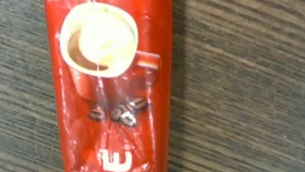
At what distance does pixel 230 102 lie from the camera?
0.299 ft

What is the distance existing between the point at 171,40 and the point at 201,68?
13mm

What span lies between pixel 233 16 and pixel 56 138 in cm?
5.6

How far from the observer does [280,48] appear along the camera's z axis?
87 mm

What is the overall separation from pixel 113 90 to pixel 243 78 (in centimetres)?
3.4

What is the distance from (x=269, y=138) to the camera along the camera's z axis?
93 millimetres

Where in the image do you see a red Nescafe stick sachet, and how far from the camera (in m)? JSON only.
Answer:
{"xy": [110, 88], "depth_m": 0.076}

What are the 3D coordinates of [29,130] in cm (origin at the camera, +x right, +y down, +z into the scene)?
(-3.4, 1.2, 9.7)

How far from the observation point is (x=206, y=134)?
93mm

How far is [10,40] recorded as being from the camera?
0.299ft

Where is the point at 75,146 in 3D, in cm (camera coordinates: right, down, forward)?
(-1.8, 1.4, 8.0)

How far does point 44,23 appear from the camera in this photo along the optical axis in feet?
0.293

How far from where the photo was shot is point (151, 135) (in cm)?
7.9

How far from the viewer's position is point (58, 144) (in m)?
0.097
